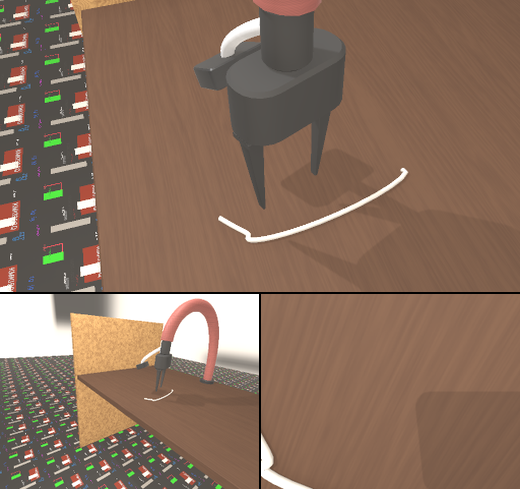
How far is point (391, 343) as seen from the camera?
0.425ft

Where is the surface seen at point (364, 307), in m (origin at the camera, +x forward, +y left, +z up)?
(0.125, 0.010, 0.033)

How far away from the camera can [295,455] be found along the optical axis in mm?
151

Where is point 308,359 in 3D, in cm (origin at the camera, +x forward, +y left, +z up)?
(13.3, 3.5, 1.4)

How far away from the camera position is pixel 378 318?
4.96 inches

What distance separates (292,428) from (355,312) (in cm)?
6.2

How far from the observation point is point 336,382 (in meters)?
0.136

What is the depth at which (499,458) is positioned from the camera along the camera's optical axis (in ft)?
0.489

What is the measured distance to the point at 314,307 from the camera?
0.411 feet

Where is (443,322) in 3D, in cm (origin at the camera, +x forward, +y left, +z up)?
(12.6, -2.1, 2.8)

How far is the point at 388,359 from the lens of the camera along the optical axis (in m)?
0.132

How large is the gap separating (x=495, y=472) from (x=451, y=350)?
68mm

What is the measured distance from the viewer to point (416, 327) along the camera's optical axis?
127mm

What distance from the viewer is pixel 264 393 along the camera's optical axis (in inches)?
5.47

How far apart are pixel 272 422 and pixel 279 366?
2.9 cm
